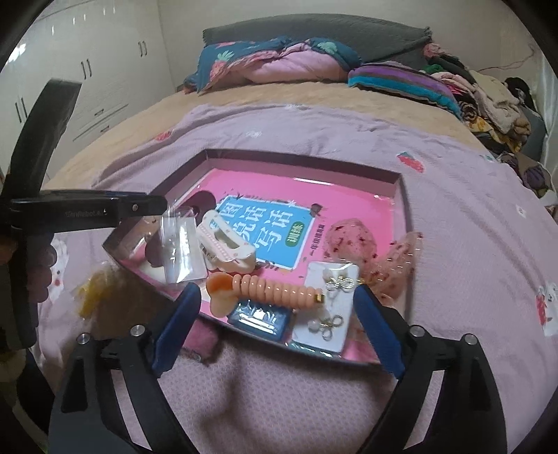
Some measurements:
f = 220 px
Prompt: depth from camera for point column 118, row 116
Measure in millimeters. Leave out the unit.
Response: 1589

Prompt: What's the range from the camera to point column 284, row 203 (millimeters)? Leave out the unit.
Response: 259

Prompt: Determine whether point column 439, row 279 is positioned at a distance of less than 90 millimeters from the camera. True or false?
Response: False

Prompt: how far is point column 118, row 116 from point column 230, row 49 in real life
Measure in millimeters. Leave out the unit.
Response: 1583

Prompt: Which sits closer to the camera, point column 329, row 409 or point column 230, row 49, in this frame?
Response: point column 329, row 409

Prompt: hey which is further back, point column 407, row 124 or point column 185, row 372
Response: point column 407, row 124

